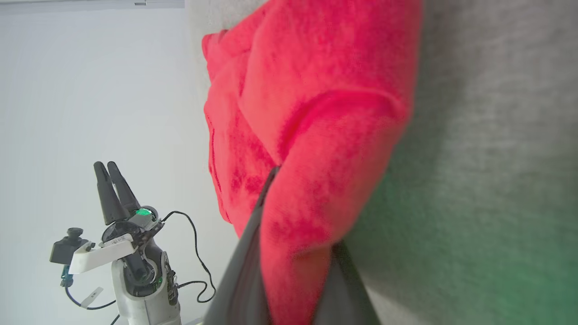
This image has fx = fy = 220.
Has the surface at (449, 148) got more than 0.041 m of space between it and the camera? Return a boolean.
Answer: True
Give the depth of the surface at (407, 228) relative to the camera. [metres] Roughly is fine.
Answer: 0.09
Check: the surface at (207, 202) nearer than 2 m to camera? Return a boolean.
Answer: True
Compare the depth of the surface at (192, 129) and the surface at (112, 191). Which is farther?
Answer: surface at (192, 129)
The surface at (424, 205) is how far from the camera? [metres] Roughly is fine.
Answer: 0.08
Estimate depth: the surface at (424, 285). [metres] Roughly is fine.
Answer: 0.09
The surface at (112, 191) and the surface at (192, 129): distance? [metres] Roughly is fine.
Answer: 0.51
